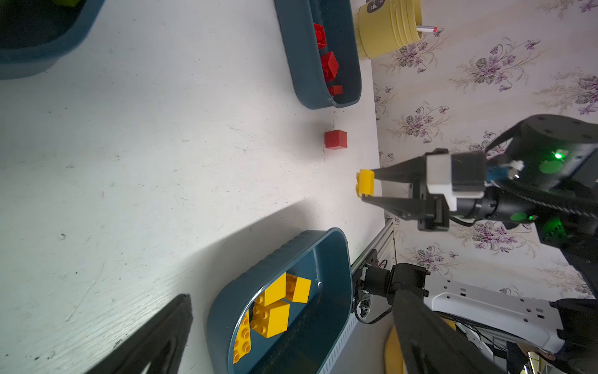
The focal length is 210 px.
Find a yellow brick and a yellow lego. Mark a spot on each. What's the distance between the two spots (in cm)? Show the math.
Yellow brick: at (241, 348), depth ≈ 25.6 cm
Yellow lego: at (271, 317), depth ≈ 26.6 cm
Gap in the image plane ≈ 4.6 cm
Depth gap = 26.6 − 25.6 = 1.0 cm
Distance = √(gap in the image plane² + depth gap²) = √(4.6² + 1.0²) = 4.7 cm
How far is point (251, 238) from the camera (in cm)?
28.7
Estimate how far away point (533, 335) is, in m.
0.348
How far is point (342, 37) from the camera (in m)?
0.415
